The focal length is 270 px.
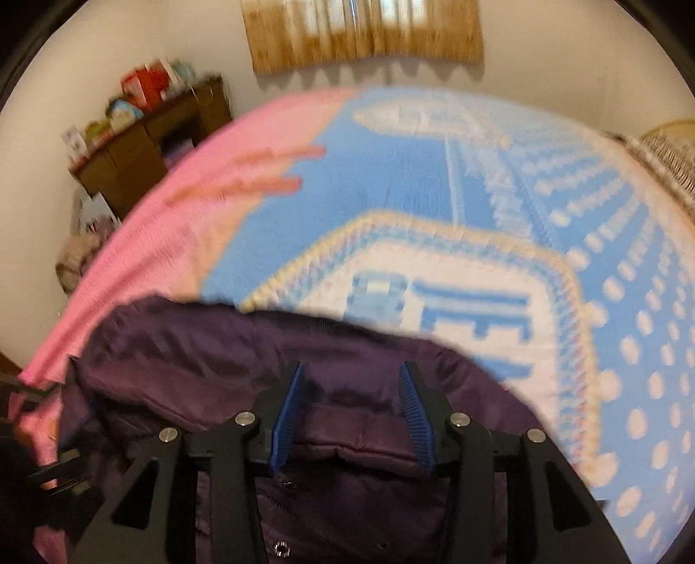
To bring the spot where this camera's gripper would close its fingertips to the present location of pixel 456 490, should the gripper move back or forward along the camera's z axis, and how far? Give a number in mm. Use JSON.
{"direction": "back", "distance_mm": 81}

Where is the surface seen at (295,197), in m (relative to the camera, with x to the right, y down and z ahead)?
(-0.070, -0.126, 0.321)

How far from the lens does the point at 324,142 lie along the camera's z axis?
42.5 cm

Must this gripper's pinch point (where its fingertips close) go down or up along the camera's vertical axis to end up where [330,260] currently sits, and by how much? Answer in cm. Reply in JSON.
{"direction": "up", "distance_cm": 6.9}

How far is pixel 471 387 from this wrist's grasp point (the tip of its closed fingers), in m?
0.075

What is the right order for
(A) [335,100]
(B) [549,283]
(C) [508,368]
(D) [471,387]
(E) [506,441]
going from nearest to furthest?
(E) [506,441] < (D) [471,387] < (C) [508,368] < (B) [549,283] < (A) [335,100]

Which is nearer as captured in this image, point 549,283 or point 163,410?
point 163,410

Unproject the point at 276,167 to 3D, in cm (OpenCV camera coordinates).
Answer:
(-11.9, -20.8, 38.6)

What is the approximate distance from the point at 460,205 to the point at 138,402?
0.354 meters

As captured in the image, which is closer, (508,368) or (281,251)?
(508,368)

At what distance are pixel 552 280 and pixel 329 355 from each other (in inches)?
8.40

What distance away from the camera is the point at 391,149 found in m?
0.372

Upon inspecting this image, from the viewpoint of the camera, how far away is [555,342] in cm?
16.7

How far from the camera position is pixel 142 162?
38.95 inches

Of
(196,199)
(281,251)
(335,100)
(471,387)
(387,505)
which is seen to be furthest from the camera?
(335,100)

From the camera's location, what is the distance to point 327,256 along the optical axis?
0.250 metres

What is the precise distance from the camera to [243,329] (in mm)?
180

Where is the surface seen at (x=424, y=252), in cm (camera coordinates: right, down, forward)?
(6.7, -4.0, 23.6)

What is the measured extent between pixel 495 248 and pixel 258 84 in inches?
79.72

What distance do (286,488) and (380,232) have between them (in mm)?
230

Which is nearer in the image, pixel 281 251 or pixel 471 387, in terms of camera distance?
pixel 471 387

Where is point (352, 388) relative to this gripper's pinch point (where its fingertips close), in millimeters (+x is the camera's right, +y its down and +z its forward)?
(0, 15, 16)

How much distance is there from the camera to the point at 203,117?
4.348 feet

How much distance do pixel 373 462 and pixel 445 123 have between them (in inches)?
22.84

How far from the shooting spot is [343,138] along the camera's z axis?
0.429 m

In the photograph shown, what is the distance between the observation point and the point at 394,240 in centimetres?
25.0

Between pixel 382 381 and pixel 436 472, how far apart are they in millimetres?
87
